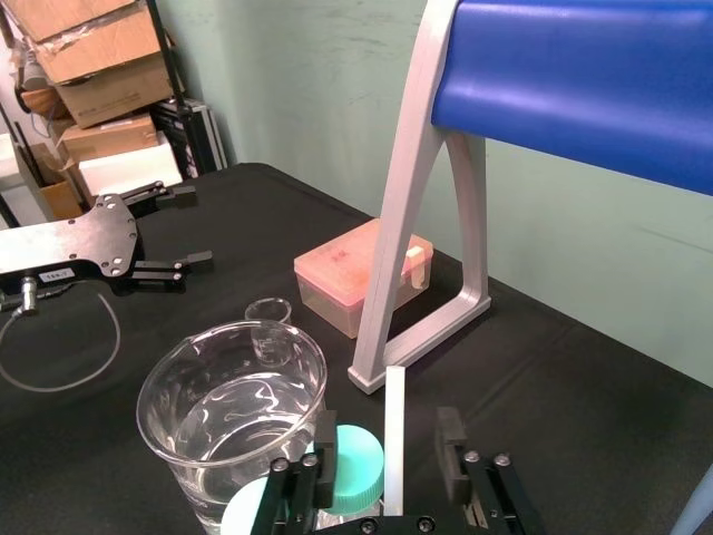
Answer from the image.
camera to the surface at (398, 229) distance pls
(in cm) Roughly 29.3 cm.
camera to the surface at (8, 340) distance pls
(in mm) Roughly 439 mm.
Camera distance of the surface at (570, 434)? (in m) Roughly 0.317 m.
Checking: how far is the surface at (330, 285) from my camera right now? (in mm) Roughly 394 mm.
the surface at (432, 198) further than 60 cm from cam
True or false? True.
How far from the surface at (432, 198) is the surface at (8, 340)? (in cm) Roughly 70.8 cm.
